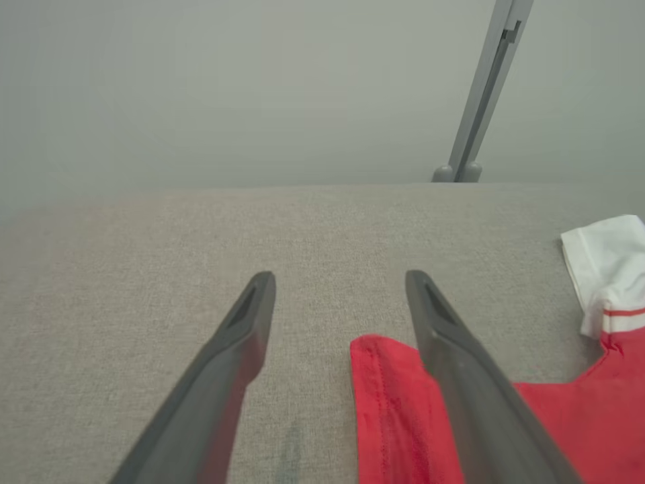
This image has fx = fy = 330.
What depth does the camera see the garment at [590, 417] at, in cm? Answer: 15.3 cm
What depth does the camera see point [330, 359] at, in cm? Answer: 20.7 cm
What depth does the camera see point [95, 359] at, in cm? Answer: 21.2 cm
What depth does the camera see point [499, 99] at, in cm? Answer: 61.3 cm
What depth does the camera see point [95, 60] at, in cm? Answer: 52.8 cm
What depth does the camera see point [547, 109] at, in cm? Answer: 62.8 cm
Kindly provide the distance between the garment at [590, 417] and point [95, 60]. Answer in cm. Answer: 71.5 cm
